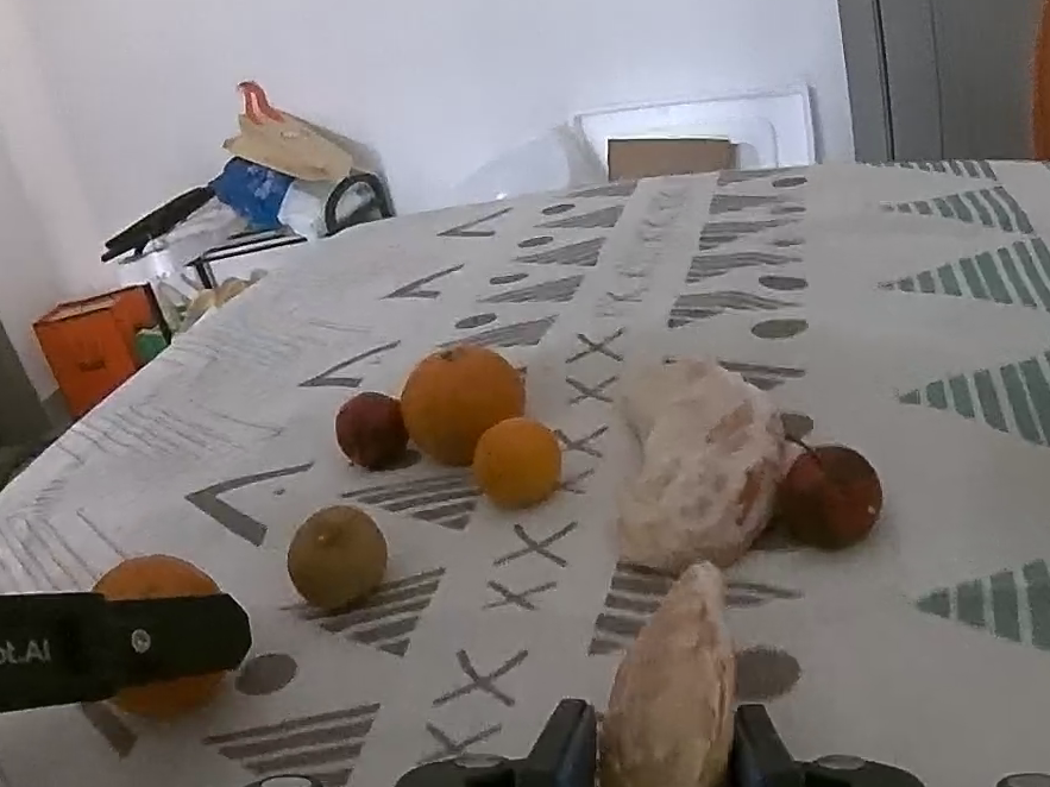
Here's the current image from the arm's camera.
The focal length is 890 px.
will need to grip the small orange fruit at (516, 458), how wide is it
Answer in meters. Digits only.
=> 0.025
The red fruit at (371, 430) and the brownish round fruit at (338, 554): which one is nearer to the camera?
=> brownish round fruit
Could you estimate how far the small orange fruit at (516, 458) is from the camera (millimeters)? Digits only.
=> 246
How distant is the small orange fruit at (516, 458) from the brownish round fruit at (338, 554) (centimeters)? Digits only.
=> 5.7
